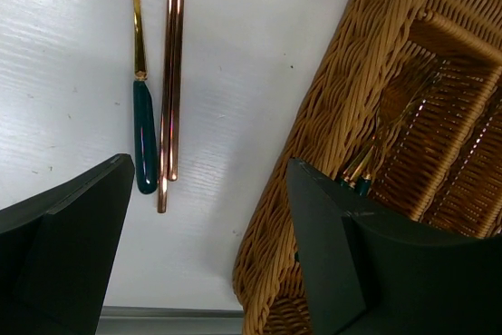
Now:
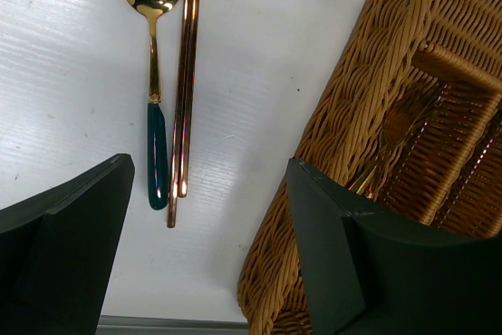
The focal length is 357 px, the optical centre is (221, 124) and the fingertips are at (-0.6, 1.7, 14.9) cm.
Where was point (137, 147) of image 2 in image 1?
[124, 128]
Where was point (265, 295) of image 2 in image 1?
[261, 280]
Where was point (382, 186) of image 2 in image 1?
[380, 167]
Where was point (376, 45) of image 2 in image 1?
[372, 17]
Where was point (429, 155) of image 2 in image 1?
[427, 133]
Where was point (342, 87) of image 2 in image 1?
[337, 62]
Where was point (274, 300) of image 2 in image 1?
[269, 284]
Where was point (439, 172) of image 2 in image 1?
[439, 150]
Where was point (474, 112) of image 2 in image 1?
[474, 86]
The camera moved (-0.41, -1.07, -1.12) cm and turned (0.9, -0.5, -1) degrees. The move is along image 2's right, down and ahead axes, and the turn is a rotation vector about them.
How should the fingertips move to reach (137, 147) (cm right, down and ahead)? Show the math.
Match in image 1: (124, 128)
Lens distortion: small
Corrected for the turn = (124, 128) rotated by (-0.9, 0.5, 1) degrees = (127, 132)
Disparity in y = 132 - 147 = -15 px
Pixels from centre = 132 - 124 = 8 px
Depth = (focal length * move down - pixels from centre * move ahead) / disparity = (357 * (-1.07) - 8 * (-1.12)) / (-15) = (-381.99 - (-8.96)) / (-15) = -373.03 / (-15) = 24.9 cm
Right of the camera = (x - centre x) * depth / focal length = (137 - 221) * 24.9 / 357 = -5.9 cm
Down from the camera = (y - centre y) * depth / focal length = (147 - 124) * 24.9 / 357 = 1.6 cm
Offset = (right, down, depth) - fingertips = (-5.9, 1.6, 24.9) - (-0.6, 1.7, 14.9) = (-5.3, -0.1, 10.0) cm
Would closing now pinch that exact spot? no
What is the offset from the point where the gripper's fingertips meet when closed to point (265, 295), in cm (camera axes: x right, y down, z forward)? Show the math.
Match in image 1: (261, 280)
Lens distortion: small
Corrected for the turn = (261, 280) rotated by (-0.9, 0.5, 1) degrees = (262, 288)
Disparity in y = 288 - 295 = -7 px, too small to triangulate
Depth: about 25.9 cm
Right of the camera = (x - centre x) * depth / focal length = (265 - 221) * 25.9 / 357 = 3.2 cm
Down from the camera = (y - centre y) * depth / focal length = (295 - 124) * 25.9 / 357 = 12.4 cm
Offset = (right, down, depth) - fingertips = (3.2, 12.4, 25.9) - (-0.6, 1.7, 14.9) = (3.8, 10.7, 11.0) cm
Would closing now pinch that exact spot? no
